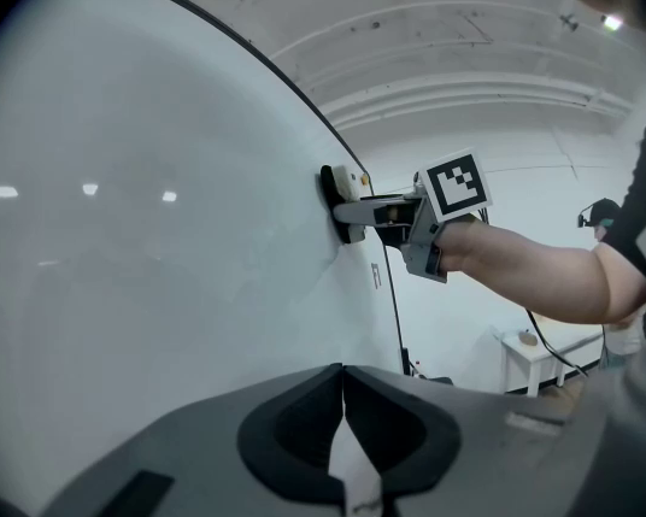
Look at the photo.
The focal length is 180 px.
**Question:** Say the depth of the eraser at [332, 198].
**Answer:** Roughly 0.260 m.

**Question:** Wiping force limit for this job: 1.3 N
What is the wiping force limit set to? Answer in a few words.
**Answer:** 1.3 N

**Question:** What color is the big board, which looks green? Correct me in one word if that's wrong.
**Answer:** White

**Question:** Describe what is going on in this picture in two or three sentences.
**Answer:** A person's arm reaches in from the right with a gripper device that carries a black-and-white square marker, and it is holding an eraser against a large whiteboard. Another gripper's dark fingers are at the bottom of the view. In the background there is another person wearing a cap and a white table.

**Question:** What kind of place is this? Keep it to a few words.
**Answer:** An indoor room with white walls

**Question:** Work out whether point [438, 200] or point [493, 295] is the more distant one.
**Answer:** Point [493, 295] is the more distant one.

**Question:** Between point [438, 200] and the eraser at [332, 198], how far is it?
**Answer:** About 0.143 m.

